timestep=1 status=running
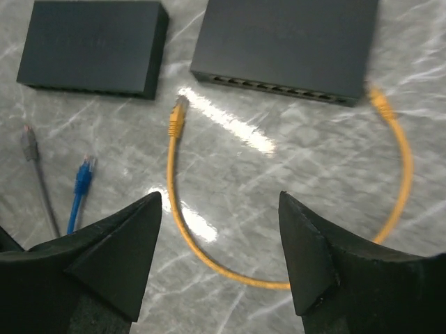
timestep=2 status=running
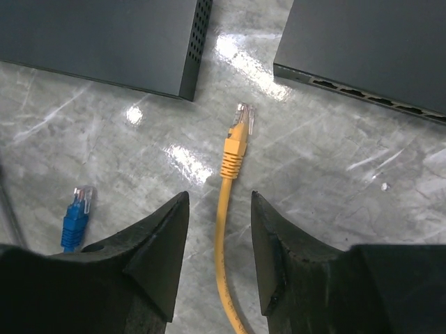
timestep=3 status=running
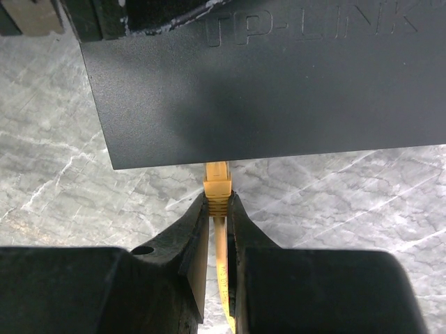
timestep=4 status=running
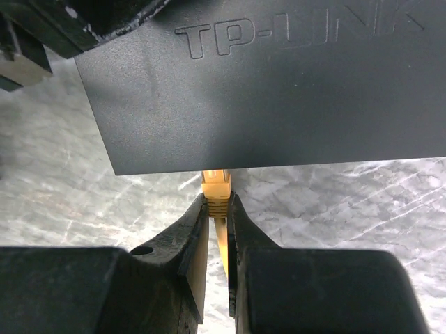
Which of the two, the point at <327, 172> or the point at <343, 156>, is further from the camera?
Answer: point at <327, 172>
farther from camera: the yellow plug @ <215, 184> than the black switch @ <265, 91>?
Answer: yes
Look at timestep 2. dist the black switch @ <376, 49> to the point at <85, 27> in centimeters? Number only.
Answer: 15.1
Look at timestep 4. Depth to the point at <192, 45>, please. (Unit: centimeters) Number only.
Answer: 9.5
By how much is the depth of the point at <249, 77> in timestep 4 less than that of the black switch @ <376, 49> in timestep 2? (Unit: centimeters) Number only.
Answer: 2.6
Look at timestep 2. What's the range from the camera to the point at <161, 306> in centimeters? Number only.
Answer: 9.2
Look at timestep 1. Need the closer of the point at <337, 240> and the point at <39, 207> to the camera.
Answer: point at <337, 240>
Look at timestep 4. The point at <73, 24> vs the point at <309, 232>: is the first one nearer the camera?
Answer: yes
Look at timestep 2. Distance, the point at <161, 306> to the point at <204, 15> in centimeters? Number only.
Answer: 14.5
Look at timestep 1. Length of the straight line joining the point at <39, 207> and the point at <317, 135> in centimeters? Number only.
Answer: 31.2
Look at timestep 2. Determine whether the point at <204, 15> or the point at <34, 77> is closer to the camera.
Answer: point at <204, 15>
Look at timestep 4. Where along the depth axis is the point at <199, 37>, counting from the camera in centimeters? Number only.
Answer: 9.4
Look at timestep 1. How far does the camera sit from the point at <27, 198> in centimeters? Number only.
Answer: 31.3
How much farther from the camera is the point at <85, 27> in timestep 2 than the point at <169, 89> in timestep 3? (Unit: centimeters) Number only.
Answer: 4.5
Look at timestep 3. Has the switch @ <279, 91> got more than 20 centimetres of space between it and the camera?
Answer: no
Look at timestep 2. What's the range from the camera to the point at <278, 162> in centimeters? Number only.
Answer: 16.3
